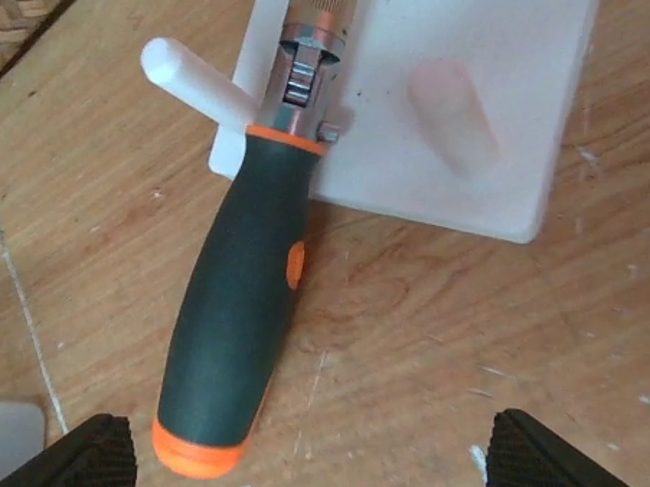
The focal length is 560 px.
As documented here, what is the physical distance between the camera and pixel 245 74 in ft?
0.70

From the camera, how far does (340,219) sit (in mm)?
205

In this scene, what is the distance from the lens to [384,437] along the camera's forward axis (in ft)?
0.61

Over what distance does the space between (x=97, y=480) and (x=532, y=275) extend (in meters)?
0.14

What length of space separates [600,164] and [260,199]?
4.13 inches

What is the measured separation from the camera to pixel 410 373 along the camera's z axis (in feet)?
0.61

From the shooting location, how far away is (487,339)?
0.583 feet

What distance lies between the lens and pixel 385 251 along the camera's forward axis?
0.643 feet

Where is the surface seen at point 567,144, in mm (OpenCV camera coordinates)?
(76, -31, 178)

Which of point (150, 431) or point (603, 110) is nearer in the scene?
point (603, 110)

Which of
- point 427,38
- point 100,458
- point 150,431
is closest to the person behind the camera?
point 100,458

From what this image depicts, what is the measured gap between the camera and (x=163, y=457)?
182 millimetres

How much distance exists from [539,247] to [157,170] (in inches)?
6.27

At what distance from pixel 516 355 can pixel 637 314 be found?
0.04 metres

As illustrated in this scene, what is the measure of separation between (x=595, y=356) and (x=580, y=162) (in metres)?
0.06

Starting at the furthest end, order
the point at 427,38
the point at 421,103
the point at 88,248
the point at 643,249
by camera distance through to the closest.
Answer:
the point at 88,248, the point at 427,38, the point at 643,249, the point at 421,103

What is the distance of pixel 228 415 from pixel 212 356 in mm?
20

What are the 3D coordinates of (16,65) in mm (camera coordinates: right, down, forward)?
(-167, -96, 296)

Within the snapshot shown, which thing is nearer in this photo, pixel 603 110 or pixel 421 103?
pixel 421 103

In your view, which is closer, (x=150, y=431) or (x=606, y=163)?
(x=606, y=163)

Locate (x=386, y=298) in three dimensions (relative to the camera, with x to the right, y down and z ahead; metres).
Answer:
(0.021, 0.019, 0.193)

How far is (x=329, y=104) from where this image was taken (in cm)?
19.7

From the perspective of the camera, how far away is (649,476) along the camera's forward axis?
15.5 centimetres
